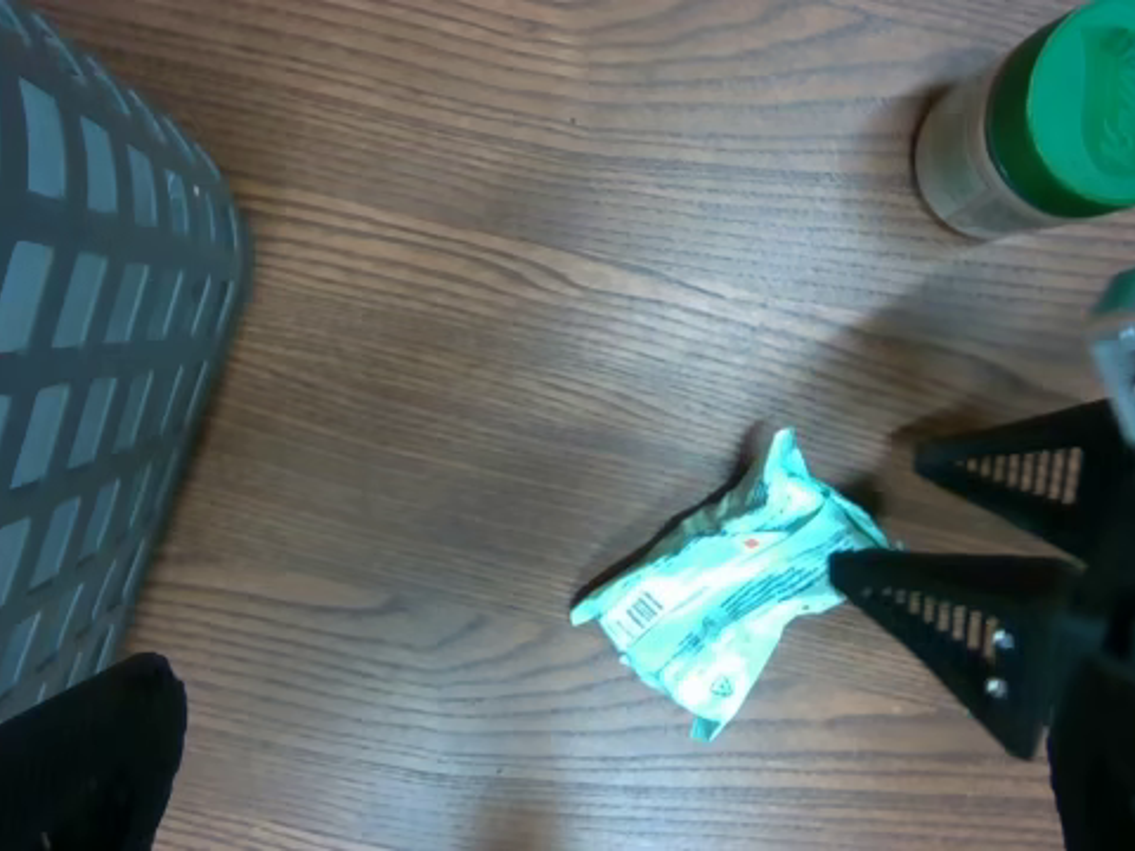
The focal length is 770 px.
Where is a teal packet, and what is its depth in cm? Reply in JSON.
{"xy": [696, 611], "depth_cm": 32.1}
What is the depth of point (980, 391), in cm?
33.3
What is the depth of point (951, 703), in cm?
35.1
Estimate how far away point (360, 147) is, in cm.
31.8
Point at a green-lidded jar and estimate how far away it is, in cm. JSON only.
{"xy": [1074, 133], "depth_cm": 23.9}
